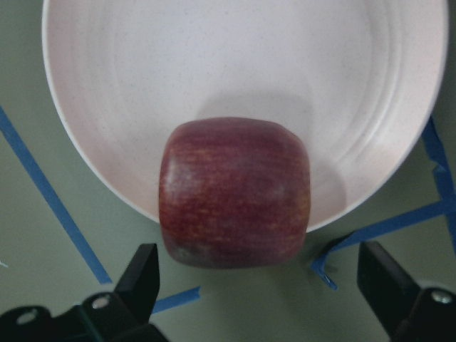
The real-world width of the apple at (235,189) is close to 65 millimetres.
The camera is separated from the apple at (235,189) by 135 millimetres.
